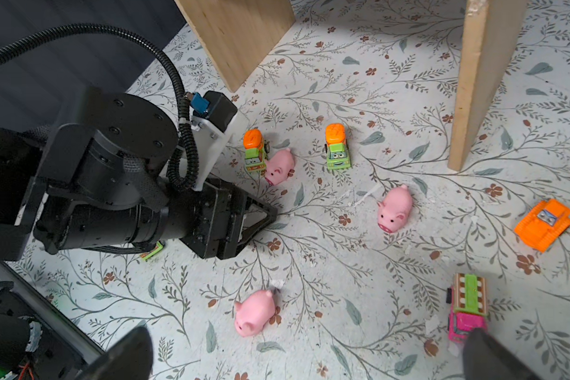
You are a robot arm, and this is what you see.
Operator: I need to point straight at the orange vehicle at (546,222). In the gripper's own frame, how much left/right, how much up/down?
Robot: right: 8.5 in / down: 3.2 in
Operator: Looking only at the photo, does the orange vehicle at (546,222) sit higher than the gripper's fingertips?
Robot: yes
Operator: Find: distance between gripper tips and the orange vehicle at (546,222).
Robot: around 11.2 in
